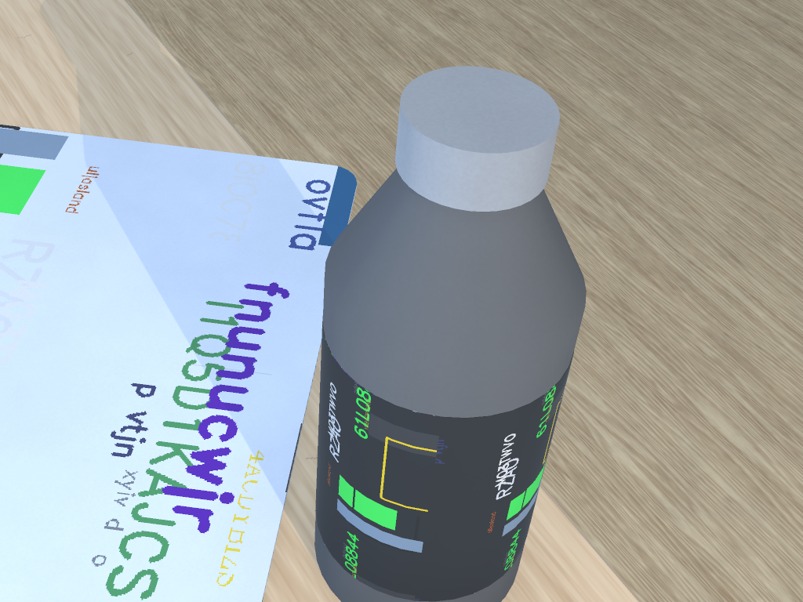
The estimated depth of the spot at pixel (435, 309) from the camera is 20.9 centimeters.
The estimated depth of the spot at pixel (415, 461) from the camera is 23.1 centimeters.
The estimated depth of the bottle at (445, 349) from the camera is 21.0 centimeters.
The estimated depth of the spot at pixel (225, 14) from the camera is 232.6 centimeters.
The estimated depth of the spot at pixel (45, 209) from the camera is 38.7 centimeters.
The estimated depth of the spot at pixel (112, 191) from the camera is 39.8 centimeters.
